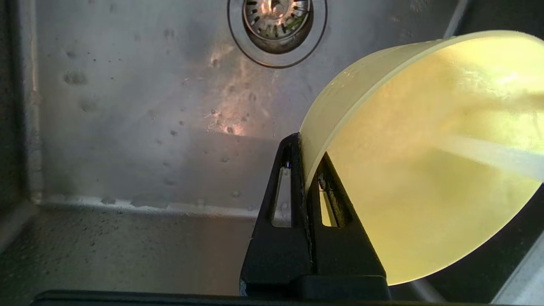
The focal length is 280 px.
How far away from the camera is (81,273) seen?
0.267 metres

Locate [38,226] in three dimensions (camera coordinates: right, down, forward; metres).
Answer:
(-0.253, 0.075, 0.295)

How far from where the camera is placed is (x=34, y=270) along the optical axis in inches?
10.15

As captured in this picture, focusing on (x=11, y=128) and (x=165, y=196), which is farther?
(x=165, y=196)

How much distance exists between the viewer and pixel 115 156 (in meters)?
0.314

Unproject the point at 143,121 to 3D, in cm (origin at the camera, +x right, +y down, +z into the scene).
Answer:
(-14.4, -3.9, 30.6)

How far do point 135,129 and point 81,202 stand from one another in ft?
0.376

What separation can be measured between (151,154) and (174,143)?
2.9cm

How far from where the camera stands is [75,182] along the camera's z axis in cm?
31.4

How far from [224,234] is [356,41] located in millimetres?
292

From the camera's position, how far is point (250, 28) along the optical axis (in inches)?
11.61

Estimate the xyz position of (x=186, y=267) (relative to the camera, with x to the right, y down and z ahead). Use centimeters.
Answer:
(-9.3, 12.0, 29.9)

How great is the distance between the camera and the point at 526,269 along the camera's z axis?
0.269m

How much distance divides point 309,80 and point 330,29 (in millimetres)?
63

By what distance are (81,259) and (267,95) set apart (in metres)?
0.267

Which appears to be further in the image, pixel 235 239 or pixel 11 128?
pixel 235 239

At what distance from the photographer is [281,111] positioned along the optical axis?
350mm

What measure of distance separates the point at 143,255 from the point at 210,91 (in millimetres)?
196

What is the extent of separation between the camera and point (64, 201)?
1.051 feet

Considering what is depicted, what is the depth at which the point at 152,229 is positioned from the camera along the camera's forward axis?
334 millimetres
